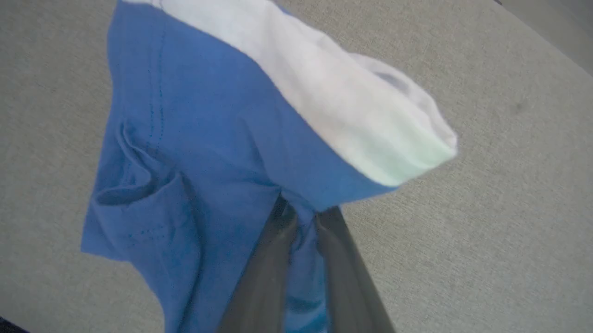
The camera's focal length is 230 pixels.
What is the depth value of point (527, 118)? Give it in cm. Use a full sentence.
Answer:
The depth at point (527, 118) is 20.4 cm.
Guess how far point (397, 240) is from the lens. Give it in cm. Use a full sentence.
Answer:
The depth at point (397, 240) is 17.8 cm.
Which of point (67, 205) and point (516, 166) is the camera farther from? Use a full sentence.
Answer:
Of point (67, 205) and point (516, 166), the one sitting further away is point (516, 166).
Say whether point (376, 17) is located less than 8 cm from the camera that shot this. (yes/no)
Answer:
no
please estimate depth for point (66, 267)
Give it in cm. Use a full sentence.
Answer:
The depth at point (66, 267) is 16.1 cm.
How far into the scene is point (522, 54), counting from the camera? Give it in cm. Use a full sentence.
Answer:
The camera is separated from point (522, 54) by 21.5 cm.
